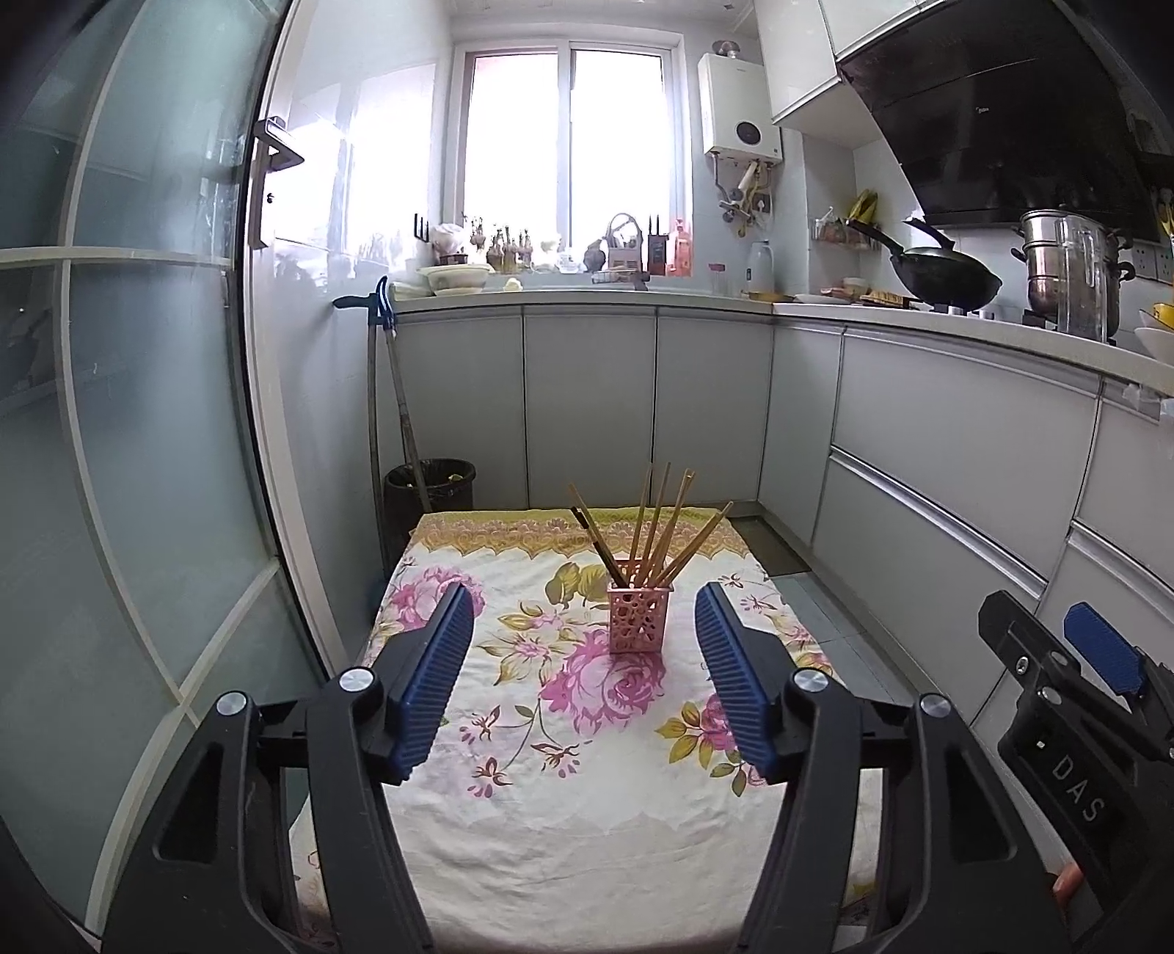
Width-wise, the pink holder at (637, 614) comes in at 6.9 centimetres.
As far as I can tell, the floral cloth at (585, 803) is 33.5 centimetres from the camera.
Straight-line distance, the dark bin at (454, 485) to the pink holder at (637, 614): 74.4 centimetres.
When the dark bin at (454, 485) and the pink holder at (637, 614) are compared by camera distance, the farther is the dark bin.
